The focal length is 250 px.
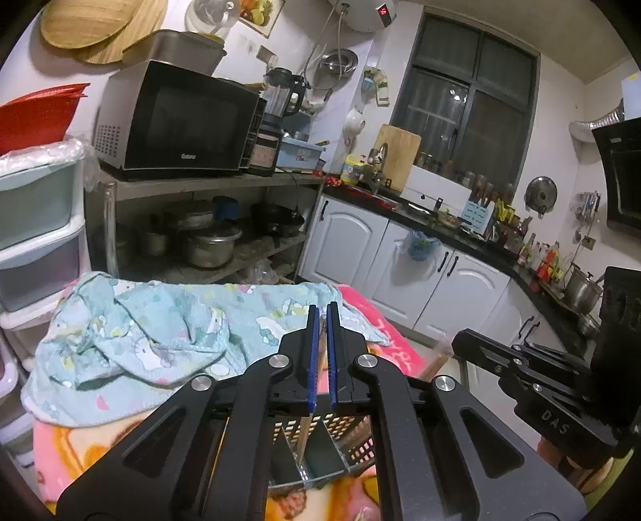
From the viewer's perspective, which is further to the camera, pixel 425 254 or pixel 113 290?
pixel 425 254

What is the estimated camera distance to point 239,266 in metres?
0.970

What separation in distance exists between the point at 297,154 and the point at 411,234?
73.1cm

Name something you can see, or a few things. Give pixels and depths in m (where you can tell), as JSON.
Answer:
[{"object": "thin wooden chopstick", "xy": [305, 435]}, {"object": "crumpled blue patterned cloth", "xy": [160, 337], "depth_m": 0.324}, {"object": "perforated metal utensil caddy", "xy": [353, 445], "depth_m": 0.259}]

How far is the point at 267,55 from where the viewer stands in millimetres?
963

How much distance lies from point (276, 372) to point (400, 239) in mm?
1348

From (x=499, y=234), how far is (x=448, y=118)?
1.026 m

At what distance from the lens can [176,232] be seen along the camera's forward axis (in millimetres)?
794

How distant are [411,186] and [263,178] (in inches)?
50.20

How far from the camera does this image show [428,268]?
131.0 cm

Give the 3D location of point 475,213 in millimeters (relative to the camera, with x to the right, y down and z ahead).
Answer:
(1157, -313, 1561)

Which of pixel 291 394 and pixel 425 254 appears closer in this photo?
pixel 291 394

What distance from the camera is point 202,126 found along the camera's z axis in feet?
1.739

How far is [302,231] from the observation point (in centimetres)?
152.5

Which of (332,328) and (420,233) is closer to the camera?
(332,328)

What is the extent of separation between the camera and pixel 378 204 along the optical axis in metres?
1.333

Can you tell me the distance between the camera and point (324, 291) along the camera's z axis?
0.651 m

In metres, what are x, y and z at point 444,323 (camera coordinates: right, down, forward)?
(0.775, 0.426, 1.359)
